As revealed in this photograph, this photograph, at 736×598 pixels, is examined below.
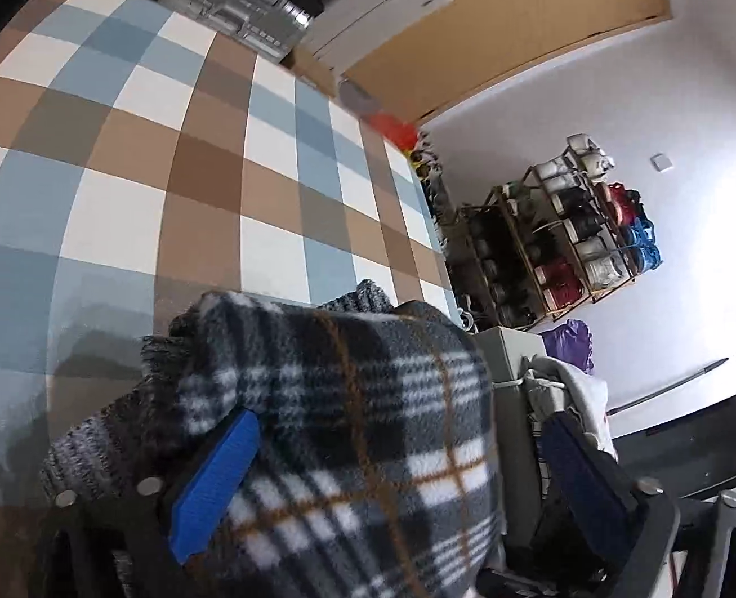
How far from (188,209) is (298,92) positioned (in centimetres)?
29.7

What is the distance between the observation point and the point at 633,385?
120.0cm

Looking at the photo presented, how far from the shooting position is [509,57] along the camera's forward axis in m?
1.649

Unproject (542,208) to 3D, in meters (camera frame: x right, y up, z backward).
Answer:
(0.830, 0.445, -1.440)

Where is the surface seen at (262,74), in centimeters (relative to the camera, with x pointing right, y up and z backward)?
(-15.1, 30.5, -37.5)

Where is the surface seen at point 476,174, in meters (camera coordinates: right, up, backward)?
(0.667, 0.787, -1.956)

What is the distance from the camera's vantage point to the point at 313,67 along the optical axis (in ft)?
3.783

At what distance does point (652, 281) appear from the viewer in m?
1.208

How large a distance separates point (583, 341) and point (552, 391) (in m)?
1.008

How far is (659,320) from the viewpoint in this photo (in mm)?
1161

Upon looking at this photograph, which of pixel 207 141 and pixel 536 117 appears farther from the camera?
pixel 536 117

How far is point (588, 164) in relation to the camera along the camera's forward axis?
49.13 inches

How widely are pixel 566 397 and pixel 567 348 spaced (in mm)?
942

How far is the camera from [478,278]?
158.9 cm

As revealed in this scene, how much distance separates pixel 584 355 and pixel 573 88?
1.696 metres

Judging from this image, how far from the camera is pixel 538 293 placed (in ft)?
4.545

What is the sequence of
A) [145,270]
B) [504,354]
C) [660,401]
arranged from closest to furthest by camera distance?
1. [145,270]
2. [504,354]
3. [660,401]

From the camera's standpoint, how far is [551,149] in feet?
5.437

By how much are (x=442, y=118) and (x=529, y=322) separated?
1.654 metres

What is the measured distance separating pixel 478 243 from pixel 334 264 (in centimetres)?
140.8

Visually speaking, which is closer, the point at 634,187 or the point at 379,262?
the point at 379,262

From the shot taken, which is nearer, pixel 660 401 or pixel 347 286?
pixel 347 286

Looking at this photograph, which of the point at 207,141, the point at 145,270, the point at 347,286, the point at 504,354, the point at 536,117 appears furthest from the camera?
the point at 536,117
